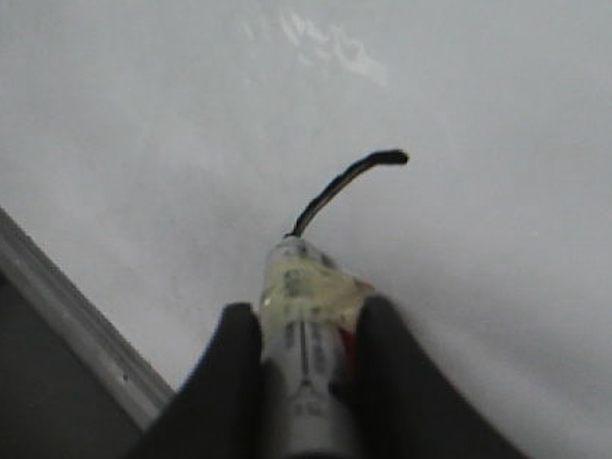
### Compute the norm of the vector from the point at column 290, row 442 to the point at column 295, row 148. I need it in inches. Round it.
They're about 5 inches apart.

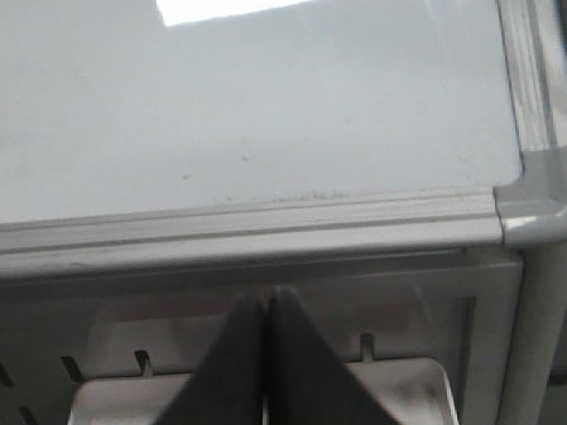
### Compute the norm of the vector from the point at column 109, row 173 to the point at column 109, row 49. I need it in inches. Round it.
They're about 2 inches apart.

